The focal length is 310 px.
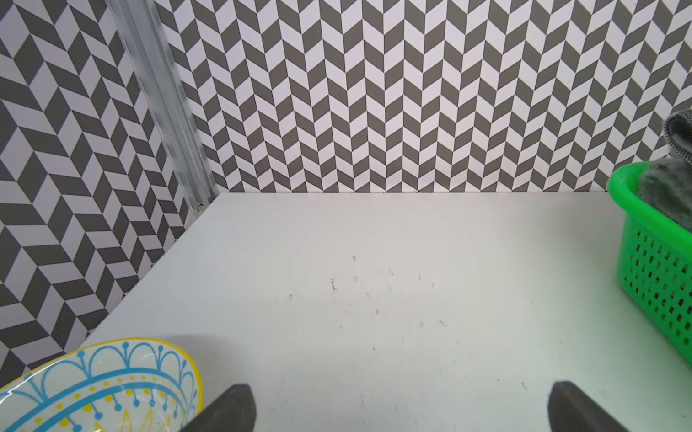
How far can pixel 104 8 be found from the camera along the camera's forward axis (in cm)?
36.1

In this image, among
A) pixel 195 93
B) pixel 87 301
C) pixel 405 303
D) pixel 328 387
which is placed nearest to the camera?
pixel 328 387

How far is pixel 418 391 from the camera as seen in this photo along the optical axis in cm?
22.1

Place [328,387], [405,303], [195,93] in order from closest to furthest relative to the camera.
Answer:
[328,387], [405,303], [195,93]

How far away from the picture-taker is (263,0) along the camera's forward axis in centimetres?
37.3

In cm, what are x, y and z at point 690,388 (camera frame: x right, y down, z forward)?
(24.6, 11.6, 20.4)

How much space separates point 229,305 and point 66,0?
0.329 m

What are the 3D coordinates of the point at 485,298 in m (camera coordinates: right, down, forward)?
(0.131, 0.072, 0.281)

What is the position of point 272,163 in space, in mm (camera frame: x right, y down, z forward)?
(-113, -78, 490)

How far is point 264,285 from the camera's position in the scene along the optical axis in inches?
12.48

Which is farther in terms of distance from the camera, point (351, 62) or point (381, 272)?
point (351, 62)

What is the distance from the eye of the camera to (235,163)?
1.624ft

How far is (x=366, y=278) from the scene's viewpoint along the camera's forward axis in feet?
1.031

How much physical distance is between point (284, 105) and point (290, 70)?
1.87 inches

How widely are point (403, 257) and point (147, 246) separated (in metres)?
0.334

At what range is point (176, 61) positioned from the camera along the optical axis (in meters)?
0.423

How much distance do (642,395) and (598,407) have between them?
0.205 metres

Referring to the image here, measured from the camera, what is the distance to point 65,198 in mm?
321

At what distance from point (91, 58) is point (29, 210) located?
164mm

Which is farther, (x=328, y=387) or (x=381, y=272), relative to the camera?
(x=381, y=272)

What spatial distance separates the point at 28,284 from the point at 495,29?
54.4 cm

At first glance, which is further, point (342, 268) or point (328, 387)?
point (342, 268)

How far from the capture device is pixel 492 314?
267 mm
